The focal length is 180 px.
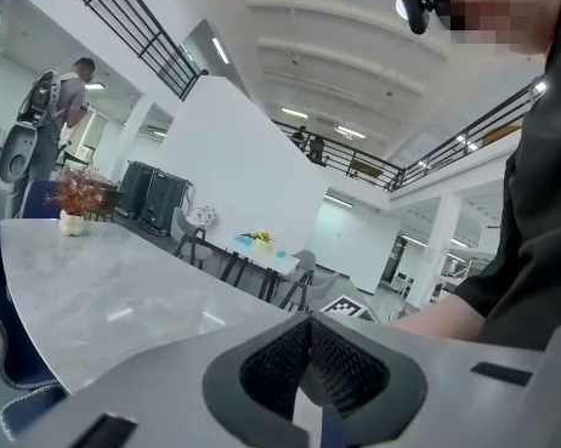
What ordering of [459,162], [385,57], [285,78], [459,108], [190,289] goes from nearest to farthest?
[190,289] → [459,162] → [459,108] → [385,57] → [285,78]

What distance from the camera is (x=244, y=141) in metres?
3.464

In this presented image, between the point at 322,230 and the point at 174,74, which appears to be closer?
the point at 174,74

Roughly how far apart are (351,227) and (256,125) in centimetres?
396.5

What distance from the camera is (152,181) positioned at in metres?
3.018

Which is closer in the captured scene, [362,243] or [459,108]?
[459,108]

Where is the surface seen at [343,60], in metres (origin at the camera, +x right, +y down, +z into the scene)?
(1.657, -4.798, 4.042)

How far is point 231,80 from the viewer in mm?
5579

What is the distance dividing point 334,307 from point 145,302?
520 millimetres

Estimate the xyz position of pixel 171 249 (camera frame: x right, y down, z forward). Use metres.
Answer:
(-1.688, 0.393, 2.687)

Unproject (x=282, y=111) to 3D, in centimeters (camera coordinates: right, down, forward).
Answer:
(-3.0, -523.8, 773.5)

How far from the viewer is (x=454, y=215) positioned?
1.898m

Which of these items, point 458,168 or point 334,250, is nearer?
point 458,168

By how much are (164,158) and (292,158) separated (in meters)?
2.863

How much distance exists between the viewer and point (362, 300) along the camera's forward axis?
383.2 centimetres

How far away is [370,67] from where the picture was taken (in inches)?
152.55

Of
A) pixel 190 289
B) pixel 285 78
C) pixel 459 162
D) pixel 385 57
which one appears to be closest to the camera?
pixel 190 289

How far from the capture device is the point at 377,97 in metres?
4.846

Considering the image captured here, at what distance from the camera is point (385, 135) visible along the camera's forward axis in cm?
621.6

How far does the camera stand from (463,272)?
5.918ft

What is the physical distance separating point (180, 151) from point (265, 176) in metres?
2.060

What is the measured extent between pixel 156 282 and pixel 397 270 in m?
6.271

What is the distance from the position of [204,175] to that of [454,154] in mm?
4729
